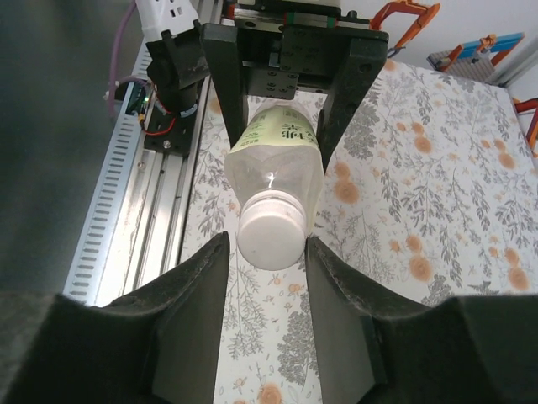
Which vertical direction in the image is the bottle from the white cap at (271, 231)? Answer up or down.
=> up
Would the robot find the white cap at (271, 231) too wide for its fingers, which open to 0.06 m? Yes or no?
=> no
